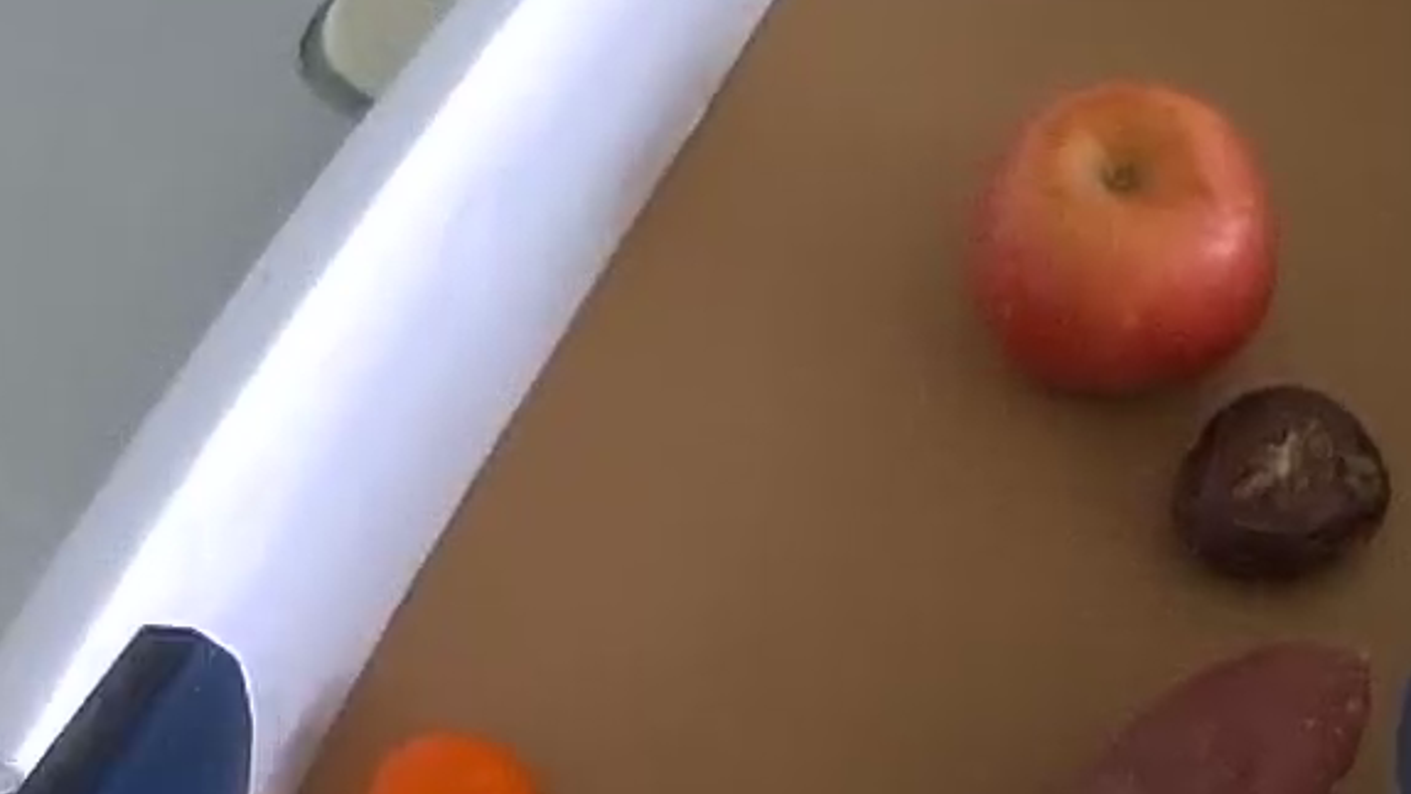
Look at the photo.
Q: What's the distance from my viewpoint to the red apple seen at x=1124, y=256 in inches? Roughly is fine. Tell me briefly.
A: The depth is 11 inches.
Q: In this image, is the red apple seen at x=1124, y=256 narrower than 2 inches?
A: no
